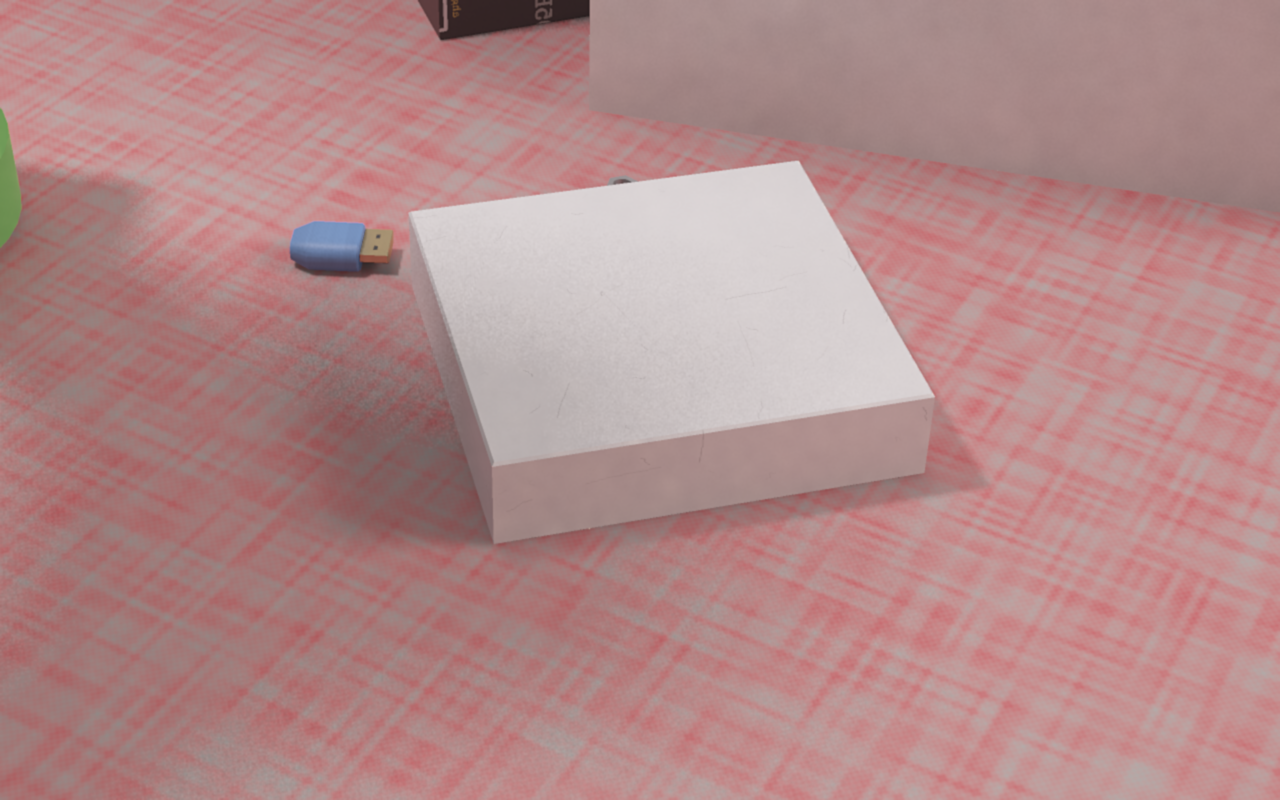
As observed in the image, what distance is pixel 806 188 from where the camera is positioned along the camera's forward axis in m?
0.694

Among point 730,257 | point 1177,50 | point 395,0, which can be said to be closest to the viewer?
point 730,257

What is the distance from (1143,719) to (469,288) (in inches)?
8.88

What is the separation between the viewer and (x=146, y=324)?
2.235 ft

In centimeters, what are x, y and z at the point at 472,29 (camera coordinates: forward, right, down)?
(81.5, -6.1, -13.4)

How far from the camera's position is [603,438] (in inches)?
23.63

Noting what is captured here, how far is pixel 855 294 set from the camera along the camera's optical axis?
2.140ft

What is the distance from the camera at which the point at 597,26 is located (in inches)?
29.87

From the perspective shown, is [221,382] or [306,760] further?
[221,382]

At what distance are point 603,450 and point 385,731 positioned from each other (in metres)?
0.096

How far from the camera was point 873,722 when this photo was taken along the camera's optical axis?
0.563 meters

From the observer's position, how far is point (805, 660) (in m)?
0.579

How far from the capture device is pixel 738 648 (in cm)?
58.2

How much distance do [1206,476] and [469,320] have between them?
0.703ft

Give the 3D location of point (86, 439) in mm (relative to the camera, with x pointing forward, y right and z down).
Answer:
(640, -158, 11)

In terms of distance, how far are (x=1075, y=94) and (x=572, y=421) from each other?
230 mm

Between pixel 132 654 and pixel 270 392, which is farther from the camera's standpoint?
pixel 270 392
